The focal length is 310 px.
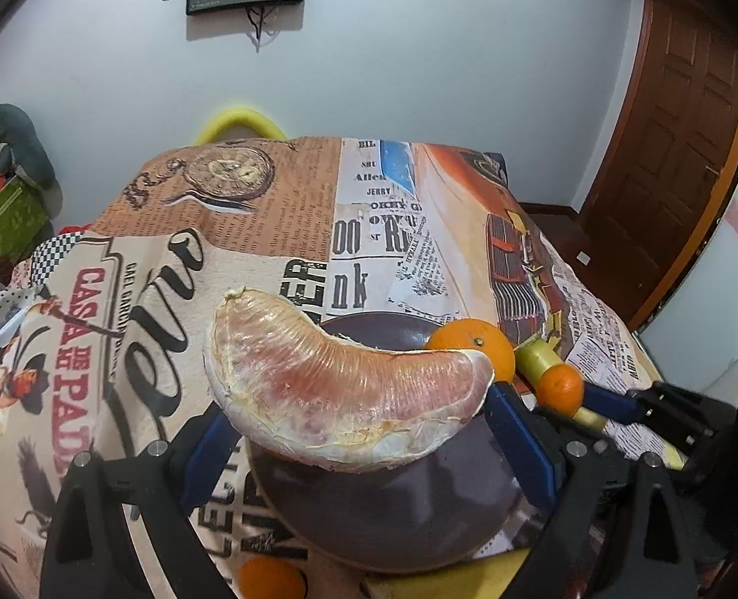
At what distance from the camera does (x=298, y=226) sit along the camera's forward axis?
341 mm

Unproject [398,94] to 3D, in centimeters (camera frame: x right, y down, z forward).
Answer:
(12.0, -82.1, 102.7)

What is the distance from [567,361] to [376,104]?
115.9cm

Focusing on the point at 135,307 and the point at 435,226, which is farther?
the point at 435,226

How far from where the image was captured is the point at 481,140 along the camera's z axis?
4.205 feet

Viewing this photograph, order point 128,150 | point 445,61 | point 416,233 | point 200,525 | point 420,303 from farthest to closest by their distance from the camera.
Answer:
point 445,61, point 128,150, point 416,233, point 420,303, point 200,525

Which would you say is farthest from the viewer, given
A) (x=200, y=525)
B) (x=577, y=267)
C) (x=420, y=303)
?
(x=577, y=267)

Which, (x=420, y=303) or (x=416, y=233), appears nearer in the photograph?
(x=420, y=303)

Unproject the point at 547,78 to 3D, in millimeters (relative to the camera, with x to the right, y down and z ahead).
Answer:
(905, -1118, 1046)

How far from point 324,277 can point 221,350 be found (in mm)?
215

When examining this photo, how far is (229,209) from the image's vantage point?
32.5 centimetres

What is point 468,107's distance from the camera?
113.2 cm

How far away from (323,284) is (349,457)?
0.219 m

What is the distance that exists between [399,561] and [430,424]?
10.6 cm

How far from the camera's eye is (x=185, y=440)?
0.226 feet

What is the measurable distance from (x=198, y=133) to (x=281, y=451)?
1220 mm

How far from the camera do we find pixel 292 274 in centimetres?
29.0

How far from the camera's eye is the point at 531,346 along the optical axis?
23.1 cm

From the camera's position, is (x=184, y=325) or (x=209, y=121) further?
(x=209, y=121)

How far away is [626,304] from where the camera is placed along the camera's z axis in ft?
4.189

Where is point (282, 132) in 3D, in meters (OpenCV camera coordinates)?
(-0.332, -0.639, 1.018)

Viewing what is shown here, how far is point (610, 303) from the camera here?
1259 mm

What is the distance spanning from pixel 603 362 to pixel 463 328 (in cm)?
19.9
